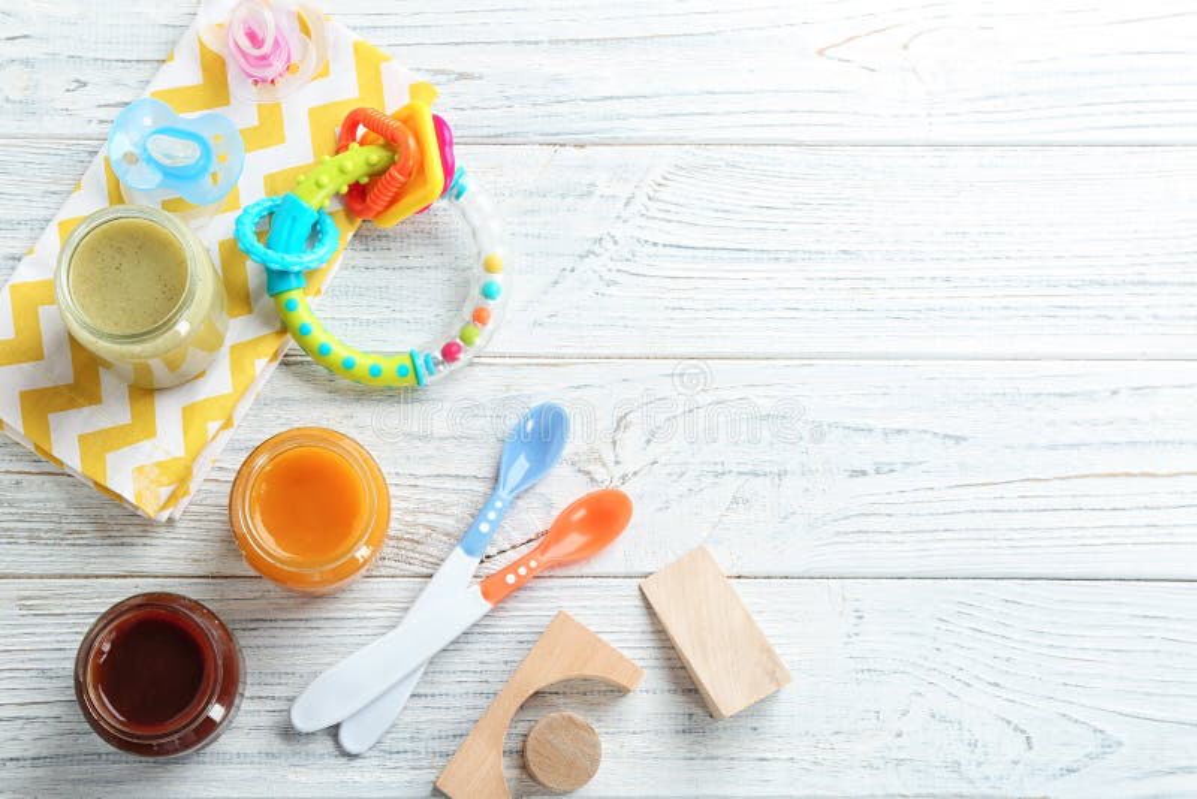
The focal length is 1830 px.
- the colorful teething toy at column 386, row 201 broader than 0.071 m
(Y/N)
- Y
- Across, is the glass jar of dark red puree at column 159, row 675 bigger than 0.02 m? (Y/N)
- Y
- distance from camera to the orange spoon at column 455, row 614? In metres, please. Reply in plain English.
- The orange spoon at column 455, row 614 sits 0.667 m from the camera.
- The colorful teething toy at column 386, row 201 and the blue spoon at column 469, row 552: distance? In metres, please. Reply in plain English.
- In the real scene, the colorful teething toy at column 386, row 201 and the blue spoon at column 469, row 552 are separated by 0.132 m, point to point.
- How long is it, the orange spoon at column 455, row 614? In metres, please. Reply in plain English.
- Physically, the orange spoon at column 455, row 614 is about 0.146 m in length.
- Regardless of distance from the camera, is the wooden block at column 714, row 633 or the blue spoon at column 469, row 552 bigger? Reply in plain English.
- Going by longest dimension, the larger of the wooden block at column 714, row 633 and the blue spoon at column 469, row 552 is the blue spoon.
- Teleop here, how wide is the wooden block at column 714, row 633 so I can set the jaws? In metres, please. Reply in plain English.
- The span of the wooden block at column 714, row 633 from edge to edge is 0.030 m.
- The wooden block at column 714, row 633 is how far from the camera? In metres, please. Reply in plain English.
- The estimated depth of the wooden block at column 714, row 633 from the camera is 0.672 m.
